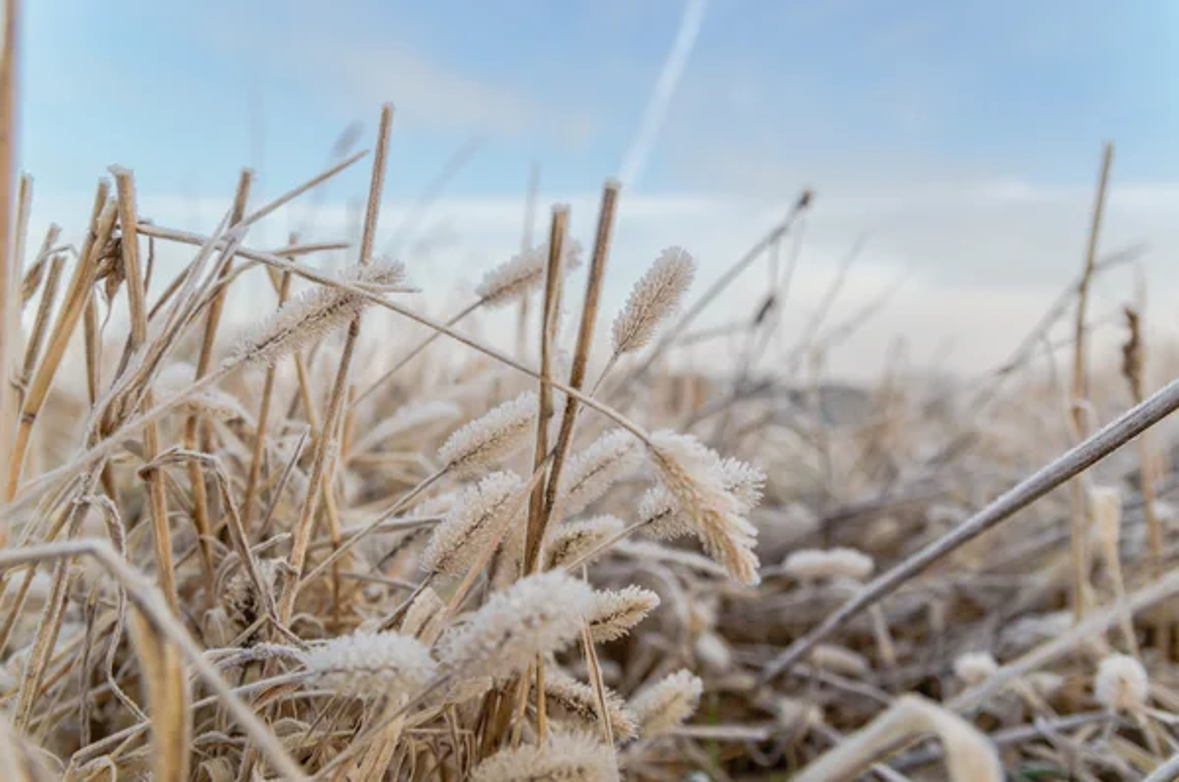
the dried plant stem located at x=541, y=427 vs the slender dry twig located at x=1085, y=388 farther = slender dry twig
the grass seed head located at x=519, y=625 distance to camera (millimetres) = 419
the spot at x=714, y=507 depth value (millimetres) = 442
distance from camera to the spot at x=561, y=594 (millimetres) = 421
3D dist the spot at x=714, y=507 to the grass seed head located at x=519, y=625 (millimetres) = 65
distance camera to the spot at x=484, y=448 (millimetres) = 523
